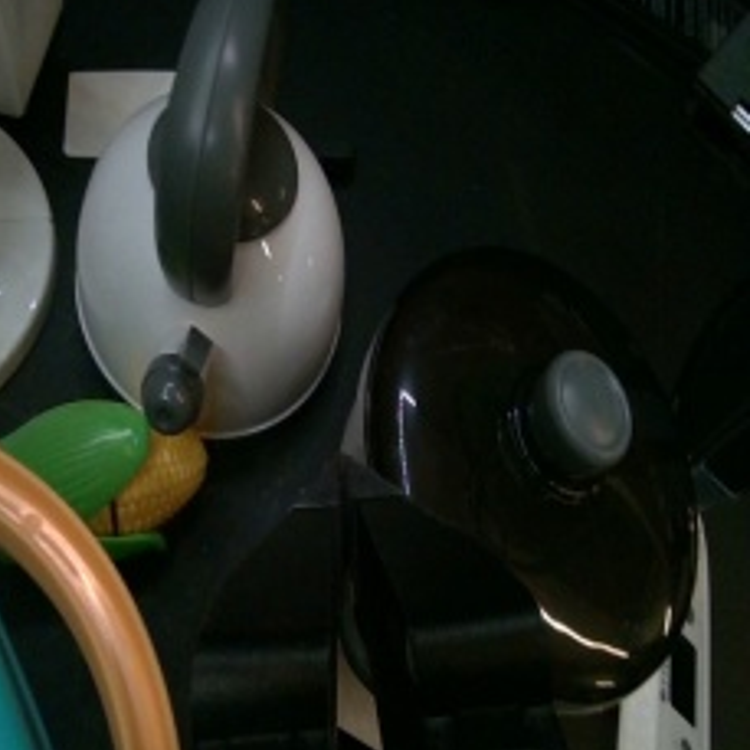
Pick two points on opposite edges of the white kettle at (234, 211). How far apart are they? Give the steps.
Physical size: about 9.9 cm
Endpoints: (83, 211), (335, 211)
Size in pixels = 335 - 83 = 252 px
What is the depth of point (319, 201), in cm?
20.6
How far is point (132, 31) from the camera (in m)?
0.283
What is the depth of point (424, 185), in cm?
30.5
